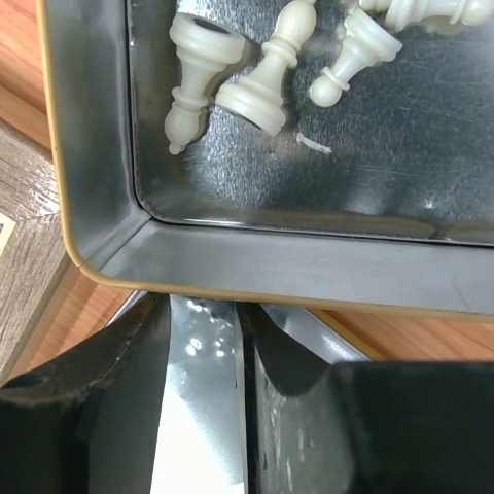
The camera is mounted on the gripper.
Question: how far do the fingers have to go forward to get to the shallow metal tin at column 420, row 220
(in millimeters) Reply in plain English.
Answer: I'd say 10 mm.

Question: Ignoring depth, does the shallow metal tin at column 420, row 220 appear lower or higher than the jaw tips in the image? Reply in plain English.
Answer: In the image, the shallow metal tin at column 420, row 220 appears higher than the jaw tips.

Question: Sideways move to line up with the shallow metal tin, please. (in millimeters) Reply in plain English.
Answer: Maybe 68 mm to the right.

